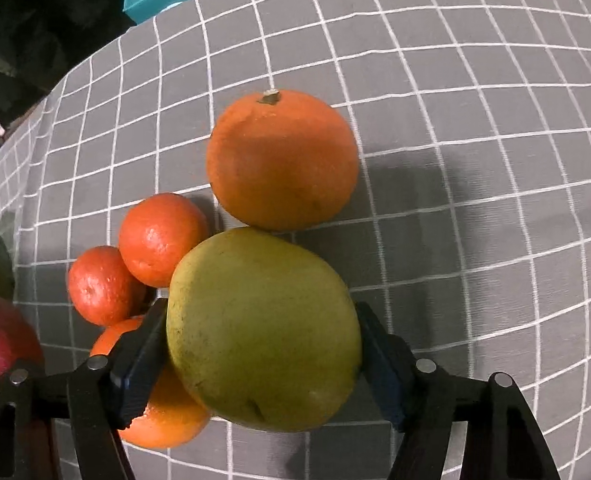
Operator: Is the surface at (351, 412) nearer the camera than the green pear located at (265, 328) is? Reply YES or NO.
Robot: NO
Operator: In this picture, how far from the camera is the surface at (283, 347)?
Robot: 7.6 centimetres
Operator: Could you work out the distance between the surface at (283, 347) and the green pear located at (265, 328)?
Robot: 0.7 centimetres
